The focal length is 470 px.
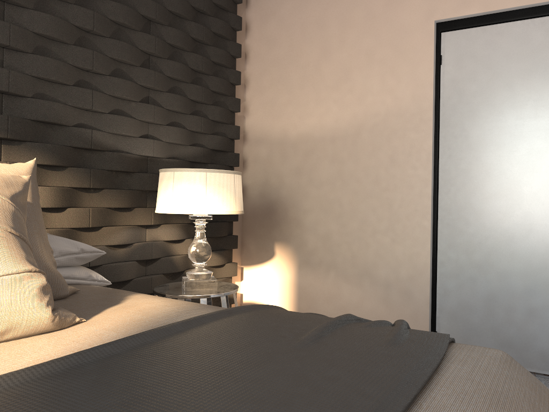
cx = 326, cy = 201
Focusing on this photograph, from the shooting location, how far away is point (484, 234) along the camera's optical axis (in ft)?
9.28

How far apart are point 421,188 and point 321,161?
74cm

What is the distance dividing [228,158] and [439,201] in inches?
58.9

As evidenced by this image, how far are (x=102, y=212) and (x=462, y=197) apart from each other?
6.74 ft

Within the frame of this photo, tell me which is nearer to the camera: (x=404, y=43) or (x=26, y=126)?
(x=26, y=126)

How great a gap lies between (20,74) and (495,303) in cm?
272

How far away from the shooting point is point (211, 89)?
10.5 ft

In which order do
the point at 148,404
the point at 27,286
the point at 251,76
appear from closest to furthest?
the point at 148,404
the point at 27,286
the point at 251,76

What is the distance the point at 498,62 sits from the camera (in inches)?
110

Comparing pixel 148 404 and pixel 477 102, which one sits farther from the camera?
pixel 477 102

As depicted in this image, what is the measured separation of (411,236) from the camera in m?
2.99

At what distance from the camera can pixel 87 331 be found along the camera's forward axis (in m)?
1.15

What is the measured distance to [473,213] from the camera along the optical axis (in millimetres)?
2861

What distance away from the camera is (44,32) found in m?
2.17

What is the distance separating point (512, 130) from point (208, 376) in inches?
95.9

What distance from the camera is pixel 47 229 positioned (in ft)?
7.18

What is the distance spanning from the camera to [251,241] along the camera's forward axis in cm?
359

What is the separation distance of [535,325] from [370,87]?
1773 mm

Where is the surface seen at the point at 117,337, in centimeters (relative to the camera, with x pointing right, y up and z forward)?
(-49, -32, 111)

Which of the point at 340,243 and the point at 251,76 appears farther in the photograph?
the point at 251,76

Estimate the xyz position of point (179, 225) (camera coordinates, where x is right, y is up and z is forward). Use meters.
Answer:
(-0.91, -0.15, 2.92)

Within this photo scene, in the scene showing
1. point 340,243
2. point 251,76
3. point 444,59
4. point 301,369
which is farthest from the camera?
point 251,76

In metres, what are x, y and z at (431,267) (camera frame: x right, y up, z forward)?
(0.66, -0.41, 2.95)
